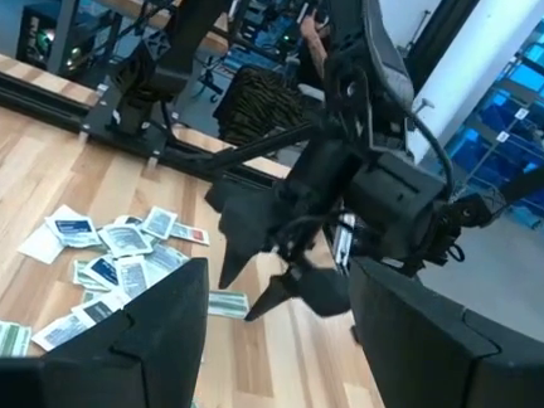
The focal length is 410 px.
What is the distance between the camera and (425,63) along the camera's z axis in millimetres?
600

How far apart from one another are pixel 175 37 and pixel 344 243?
0.391 m

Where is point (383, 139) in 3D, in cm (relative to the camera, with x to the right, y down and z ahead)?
(9.2, -5.4, 34.4)

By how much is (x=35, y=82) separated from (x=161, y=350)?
29.48 inches

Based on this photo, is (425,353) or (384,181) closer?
(425,353)

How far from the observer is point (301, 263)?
0.382m

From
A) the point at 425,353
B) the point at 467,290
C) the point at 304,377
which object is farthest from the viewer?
the point at 467,290

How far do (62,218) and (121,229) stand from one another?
65mm

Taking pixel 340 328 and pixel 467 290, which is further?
pixel 467 290

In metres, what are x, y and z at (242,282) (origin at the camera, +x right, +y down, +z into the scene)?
(-0.037, 0.095, 0.494)

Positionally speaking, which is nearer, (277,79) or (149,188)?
(149,188)

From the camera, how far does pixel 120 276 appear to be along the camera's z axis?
405 millimetres

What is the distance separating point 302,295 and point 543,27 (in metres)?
4.678

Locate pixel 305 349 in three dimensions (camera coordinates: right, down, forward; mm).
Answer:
(36, 161, 452)

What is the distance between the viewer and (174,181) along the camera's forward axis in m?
0.613

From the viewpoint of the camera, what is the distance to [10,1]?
11.120 feet

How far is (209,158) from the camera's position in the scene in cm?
66.2

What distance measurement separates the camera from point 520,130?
4.172m

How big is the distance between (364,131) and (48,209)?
0.346 metres

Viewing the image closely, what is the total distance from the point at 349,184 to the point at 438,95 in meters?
4.093

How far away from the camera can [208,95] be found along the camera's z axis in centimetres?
336.2

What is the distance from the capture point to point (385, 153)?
34.2cm

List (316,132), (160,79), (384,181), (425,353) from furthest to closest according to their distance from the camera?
1. (160,79)
2. (316,132)
3. (384,181)
4. (425,353)
